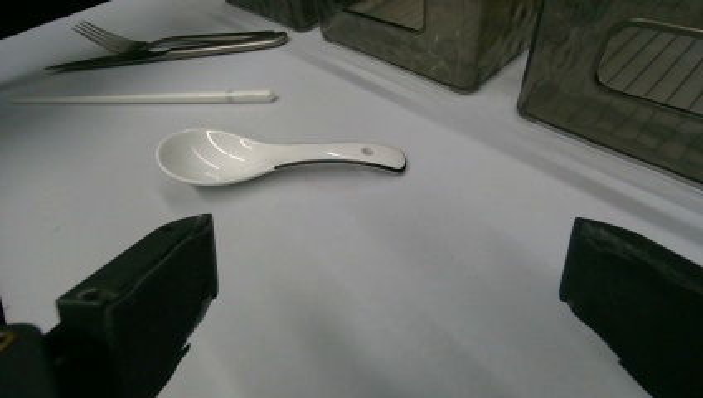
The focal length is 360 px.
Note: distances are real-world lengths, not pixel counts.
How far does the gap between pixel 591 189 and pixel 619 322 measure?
10.9 cm

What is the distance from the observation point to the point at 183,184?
21.1 centimetres

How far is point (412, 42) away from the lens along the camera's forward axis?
23.0 cm

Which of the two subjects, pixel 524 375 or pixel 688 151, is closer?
pixel 524 375

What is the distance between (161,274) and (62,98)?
0.337 metres

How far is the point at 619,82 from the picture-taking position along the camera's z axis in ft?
0.679

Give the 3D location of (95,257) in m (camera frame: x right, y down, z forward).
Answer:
(-0.132, 0.031, 0.185)

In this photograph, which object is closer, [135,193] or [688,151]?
[688,151]

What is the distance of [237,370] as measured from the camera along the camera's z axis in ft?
0.446

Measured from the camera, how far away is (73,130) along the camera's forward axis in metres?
0.270

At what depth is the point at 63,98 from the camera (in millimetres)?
304

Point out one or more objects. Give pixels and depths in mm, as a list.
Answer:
- white ceramic spoon (274,156): 201 mm
- white chopstick (141,98): 282 mm

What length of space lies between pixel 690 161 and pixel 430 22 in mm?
144

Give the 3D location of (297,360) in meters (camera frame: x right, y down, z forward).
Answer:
(-0.020, 0.061, 0.135)

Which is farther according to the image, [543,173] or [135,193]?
[135,193]

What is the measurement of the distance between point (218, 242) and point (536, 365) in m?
0.144

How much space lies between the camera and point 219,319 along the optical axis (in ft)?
0.495

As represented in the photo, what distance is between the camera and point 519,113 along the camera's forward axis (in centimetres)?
20.2
